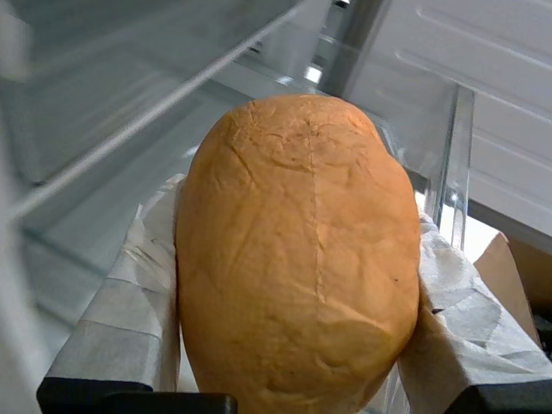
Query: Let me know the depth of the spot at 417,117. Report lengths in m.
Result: 0.540m.
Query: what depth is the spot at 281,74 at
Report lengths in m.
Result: 0.574m.
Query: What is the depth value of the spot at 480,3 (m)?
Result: 0.452m.
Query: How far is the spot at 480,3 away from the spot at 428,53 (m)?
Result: 0.069m.
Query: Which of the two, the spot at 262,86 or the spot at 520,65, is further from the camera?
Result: The spot at 262,86.
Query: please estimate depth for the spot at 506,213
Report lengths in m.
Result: 0.565m.
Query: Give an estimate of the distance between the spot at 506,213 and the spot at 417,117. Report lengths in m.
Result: 0.178m.
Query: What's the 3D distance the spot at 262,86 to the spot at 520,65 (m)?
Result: 0.314m.
